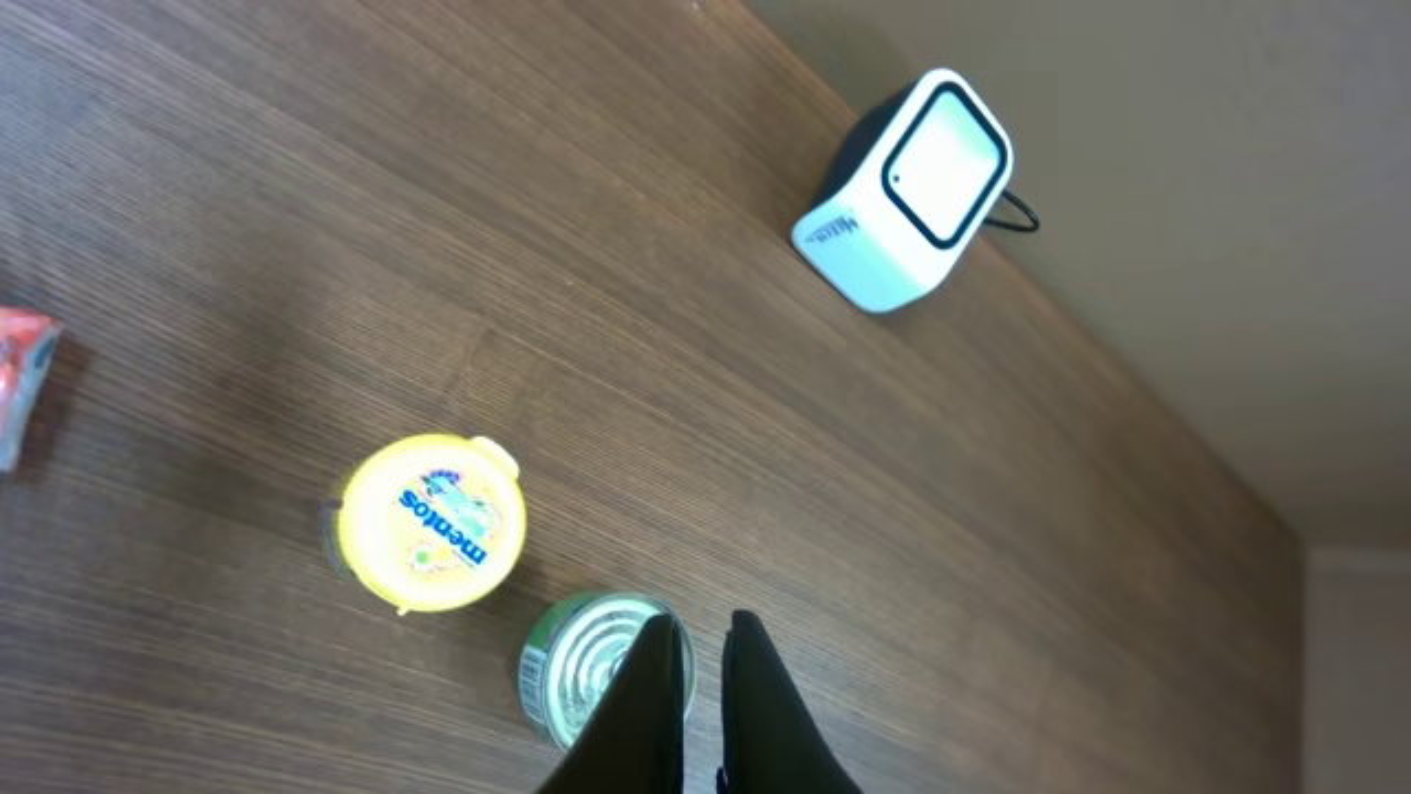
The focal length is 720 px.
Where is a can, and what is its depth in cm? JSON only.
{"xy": [585, 629], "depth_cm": 30.4}
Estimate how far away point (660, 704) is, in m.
0.069
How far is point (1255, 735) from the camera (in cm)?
71.2
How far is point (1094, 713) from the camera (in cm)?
56.3
